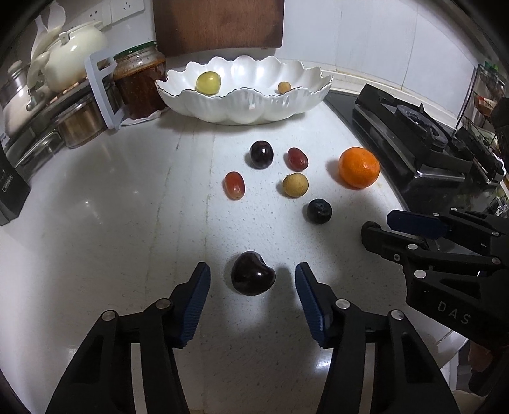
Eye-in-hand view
### Always grabbing the rightmost remaining item in view, which of the jar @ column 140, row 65 or the glossy dark cherry @ column 253, row 278 gets picked second?
[a] the glossy dark cherry
[b] the jar
[b]

### Would a coin placed midway between the glossy dark cherry @ column 253, row 278 and the jar be on the right of the jar in the photo?
[a] yes
[b] no
[a]

### Suppose you tipped the photo onto its side so its top edge faced right. Which of the glossy dark cherry @ column 253, row 278 or the jar would sit nearer the right edge?
[a] the jar
[b] the glossy dark cherry
[a]

### If both were the same real size, which would look smaller in the photo: the glossy dark cherry @ column 253, row 278 or the jar?
[a] the jar
[b] the glossy dark cherry
[a]

